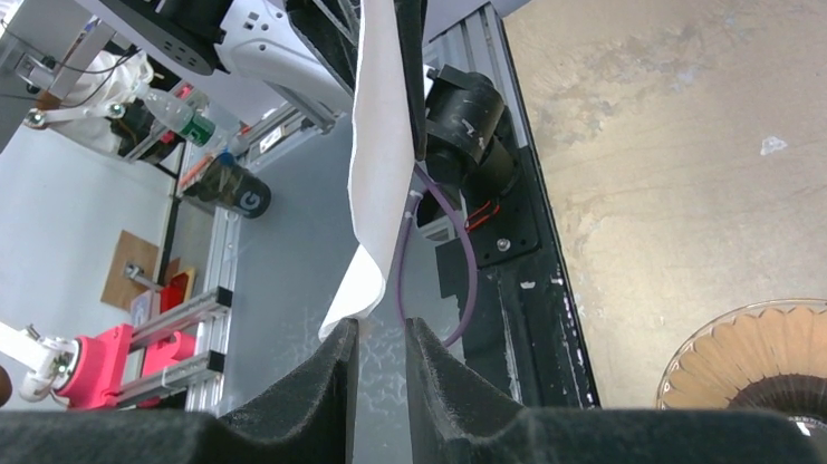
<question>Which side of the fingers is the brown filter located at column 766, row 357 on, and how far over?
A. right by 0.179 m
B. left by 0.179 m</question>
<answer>A. right by 0.179 m</answer>
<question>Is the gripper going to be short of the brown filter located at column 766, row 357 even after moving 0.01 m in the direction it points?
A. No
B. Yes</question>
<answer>B. Yes</answer>
